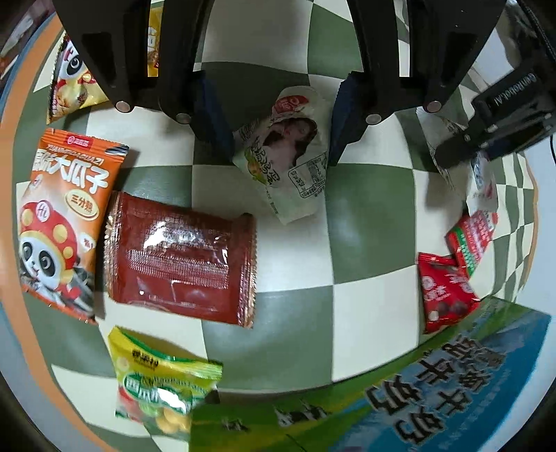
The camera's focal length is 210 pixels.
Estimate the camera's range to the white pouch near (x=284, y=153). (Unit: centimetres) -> 10.3 centimetres
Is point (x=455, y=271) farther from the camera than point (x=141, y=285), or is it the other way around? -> Point (x=455, y=271)
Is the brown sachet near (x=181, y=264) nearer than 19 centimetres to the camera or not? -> Yes
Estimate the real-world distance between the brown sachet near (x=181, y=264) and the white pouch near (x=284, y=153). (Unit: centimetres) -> 7.7 centimetres
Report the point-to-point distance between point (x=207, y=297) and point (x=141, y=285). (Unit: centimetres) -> 3.9 centimetres
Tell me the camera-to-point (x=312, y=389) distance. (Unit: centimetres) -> 11.6 centimetres
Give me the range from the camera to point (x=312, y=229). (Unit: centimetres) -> 12.1 centimetres
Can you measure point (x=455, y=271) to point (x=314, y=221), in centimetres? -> 14.4 centimetres
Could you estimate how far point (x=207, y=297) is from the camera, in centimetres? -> 10.4 centimetres
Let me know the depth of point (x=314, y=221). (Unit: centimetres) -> 12.2 centimetres
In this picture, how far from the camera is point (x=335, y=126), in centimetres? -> 9.3 centimetres
